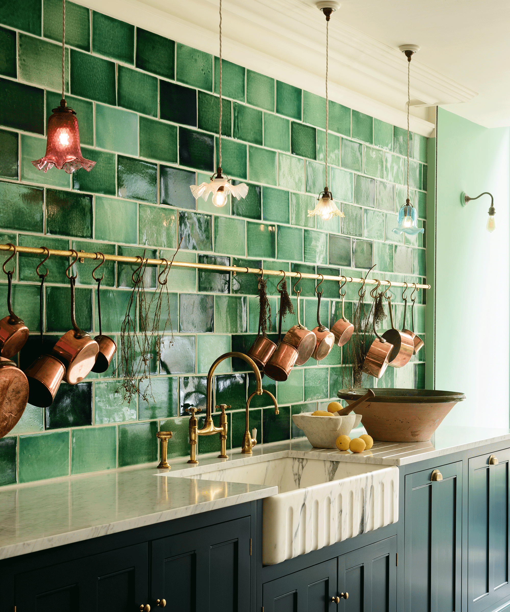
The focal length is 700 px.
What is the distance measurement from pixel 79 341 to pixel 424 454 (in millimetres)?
1429

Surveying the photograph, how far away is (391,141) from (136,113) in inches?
70.7

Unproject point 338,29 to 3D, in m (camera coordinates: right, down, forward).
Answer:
(0.36, -1.20, 3.03)

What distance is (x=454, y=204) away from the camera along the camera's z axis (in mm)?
4281

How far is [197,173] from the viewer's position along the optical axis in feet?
8.74

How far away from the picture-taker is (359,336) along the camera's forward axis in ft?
11.3

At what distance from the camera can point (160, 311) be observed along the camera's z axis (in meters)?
2.49

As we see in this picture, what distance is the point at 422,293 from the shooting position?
4059 millimetres

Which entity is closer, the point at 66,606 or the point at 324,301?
the point at 66,606

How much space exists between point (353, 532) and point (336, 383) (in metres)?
1.09

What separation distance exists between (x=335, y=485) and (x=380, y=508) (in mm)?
315

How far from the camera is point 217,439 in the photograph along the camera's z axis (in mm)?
2713

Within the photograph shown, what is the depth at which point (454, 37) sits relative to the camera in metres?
3.14

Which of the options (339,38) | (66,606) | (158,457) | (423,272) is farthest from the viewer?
(423,272)

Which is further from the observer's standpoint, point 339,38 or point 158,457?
point 339,38

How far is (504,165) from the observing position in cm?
491

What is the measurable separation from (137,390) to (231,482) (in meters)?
0.44

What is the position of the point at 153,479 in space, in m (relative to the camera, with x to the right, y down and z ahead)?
(-0.31, 0.53, 2.14)

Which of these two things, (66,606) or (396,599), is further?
(396,599)

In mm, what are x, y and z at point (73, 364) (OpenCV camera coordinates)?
(-529, 171, 2041)

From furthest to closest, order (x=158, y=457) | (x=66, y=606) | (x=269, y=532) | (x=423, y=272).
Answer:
(x=423, y=272)
(x=158, y=457)
(x=269, y=532)
(x=66, y=606)

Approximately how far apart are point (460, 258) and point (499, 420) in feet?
4.06

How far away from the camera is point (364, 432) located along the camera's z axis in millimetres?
3381
